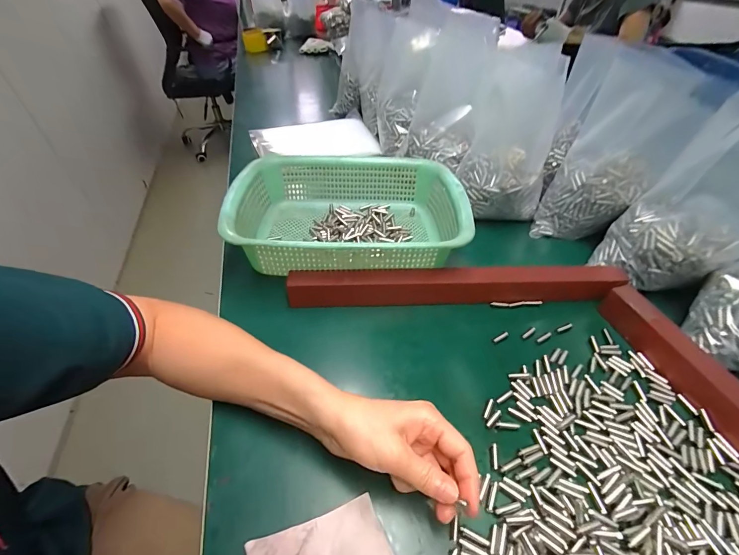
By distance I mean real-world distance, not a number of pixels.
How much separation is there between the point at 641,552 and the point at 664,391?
0.16 m

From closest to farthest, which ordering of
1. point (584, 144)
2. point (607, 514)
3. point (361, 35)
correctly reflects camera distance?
point (607, 514), point (584, 144), point (361, 35)

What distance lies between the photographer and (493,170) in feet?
1.62

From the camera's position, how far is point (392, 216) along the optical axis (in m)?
0.53

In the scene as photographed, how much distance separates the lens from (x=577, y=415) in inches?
12.37

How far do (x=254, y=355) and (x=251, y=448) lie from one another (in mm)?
76

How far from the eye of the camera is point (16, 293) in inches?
8.77

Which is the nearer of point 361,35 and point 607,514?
point 607,514

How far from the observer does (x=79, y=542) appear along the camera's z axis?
32.3cm

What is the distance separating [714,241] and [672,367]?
0.15 meters

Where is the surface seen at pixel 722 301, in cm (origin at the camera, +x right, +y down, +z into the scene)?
(35.8, 2.4, 34.4)

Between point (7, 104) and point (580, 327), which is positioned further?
point (7, 104)

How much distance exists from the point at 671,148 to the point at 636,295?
18.1cm

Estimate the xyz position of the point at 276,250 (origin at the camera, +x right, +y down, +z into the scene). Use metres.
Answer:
(-0.103, -0.030, 0.377)

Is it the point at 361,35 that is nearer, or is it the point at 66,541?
the point at 66,541

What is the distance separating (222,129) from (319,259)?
238.7 centimetres

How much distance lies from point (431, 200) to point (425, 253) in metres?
0.17

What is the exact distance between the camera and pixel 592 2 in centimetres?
122.2

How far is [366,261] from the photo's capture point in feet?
1.30

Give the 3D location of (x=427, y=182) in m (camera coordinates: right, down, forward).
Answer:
(0.091, -0.148, 0.526)

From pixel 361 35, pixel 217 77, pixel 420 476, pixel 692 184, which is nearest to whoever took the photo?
pixel 420 476

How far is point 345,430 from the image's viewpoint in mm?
243

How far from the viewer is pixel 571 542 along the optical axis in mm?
244
